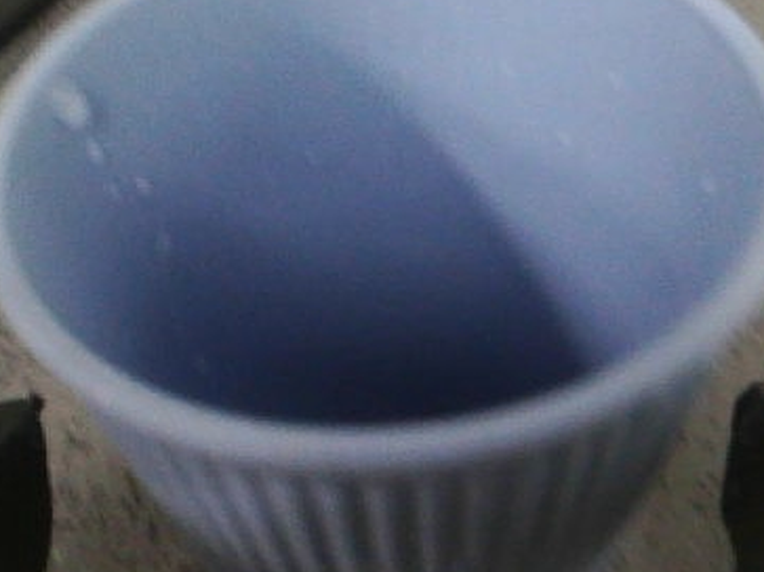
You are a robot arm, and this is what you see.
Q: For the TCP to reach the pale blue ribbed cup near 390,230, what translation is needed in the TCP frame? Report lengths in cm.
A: Move the gripper 0.1 cm to the left, 1.0 cm up and 4.6 cm forward.
